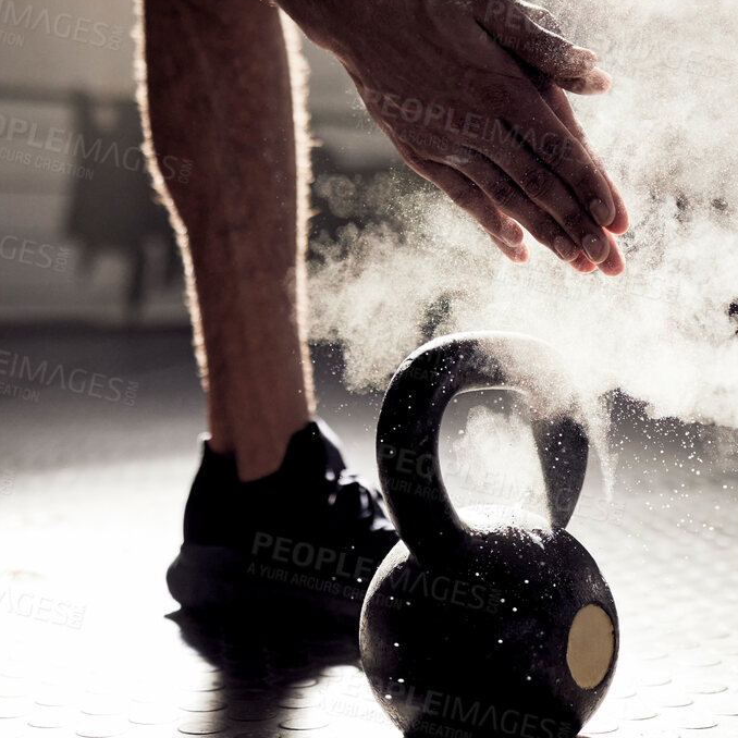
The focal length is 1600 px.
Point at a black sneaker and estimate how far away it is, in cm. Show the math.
Location: (280, 536)
Edges: (168, 569), (384, 511)
Span in the image = √((384 - 168)² + (569 - 511)²) = 224 px
True span ≈ 18.2 cm
Distance from the camera = focal length × true span / span in the image = 1600 × 18.2 / 224 = 130.0 cm
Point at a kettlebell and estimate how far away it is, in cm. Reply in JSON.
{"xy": [486, 573], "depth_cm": 102.3}
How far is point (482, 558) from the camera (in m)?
1.03
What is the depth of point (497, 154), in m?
1.00
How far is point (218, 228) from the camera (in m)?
1.39
